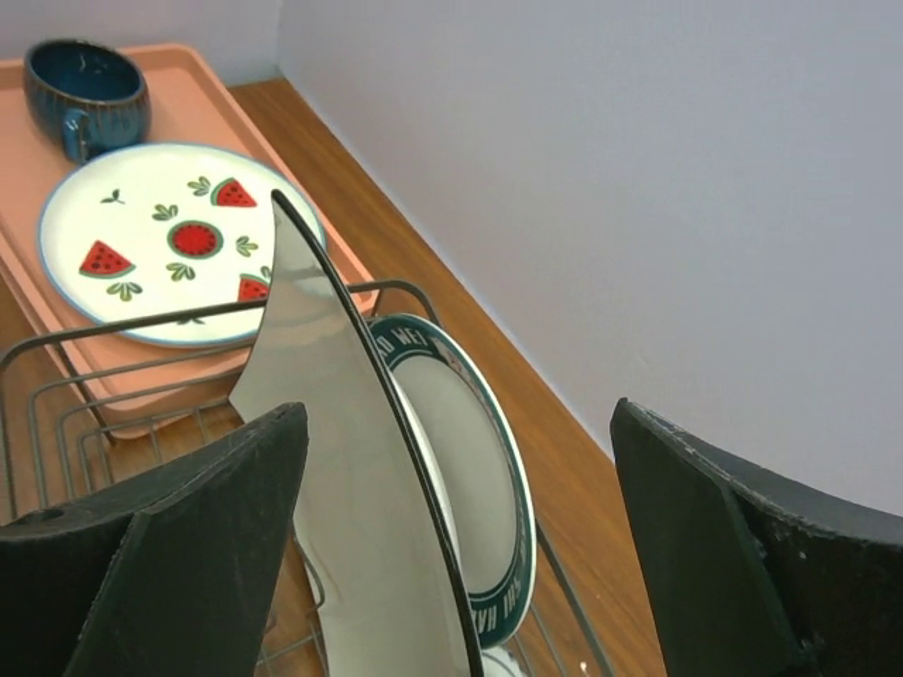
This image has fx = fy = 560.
[INFO] fingertip-to-watermelon plate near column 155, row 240 distance: 38.1 cm
